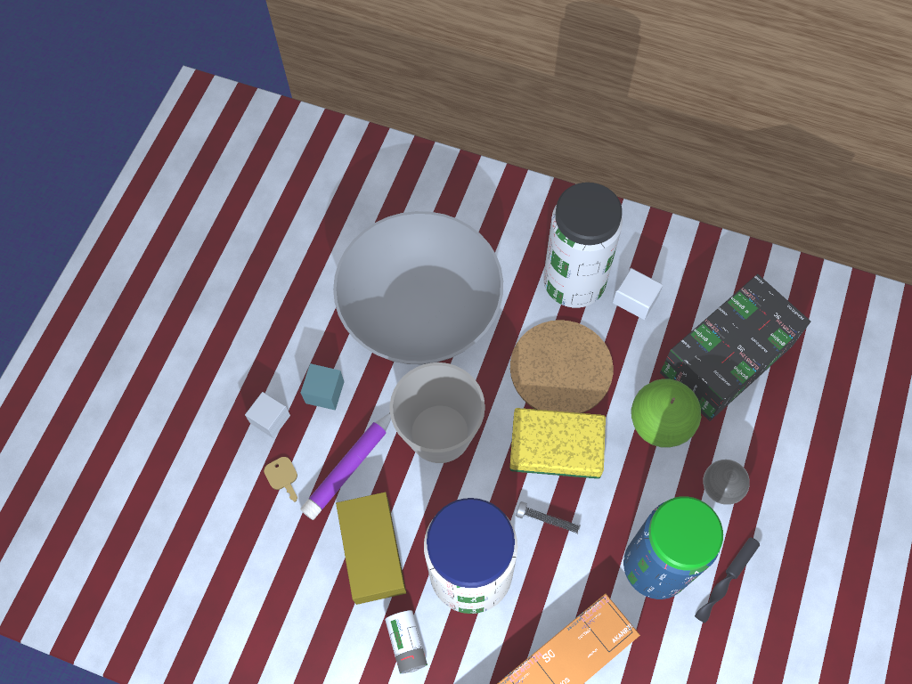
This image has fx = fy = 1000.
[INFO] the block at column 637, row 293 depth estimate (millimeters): 1020
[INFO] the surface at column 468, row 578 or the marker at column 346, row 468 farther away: marker at column 346, row 468
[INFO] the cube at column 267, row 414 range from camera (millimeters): 977
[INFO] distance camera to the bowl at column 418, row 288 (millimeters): 1056
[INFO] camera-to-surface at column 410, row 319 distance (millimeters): 1042
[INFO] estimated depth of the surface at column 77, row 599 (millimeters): 937
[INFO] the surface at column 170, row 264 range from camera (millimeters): 1077
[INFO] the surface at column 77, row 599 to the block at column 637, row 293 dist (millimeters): 620
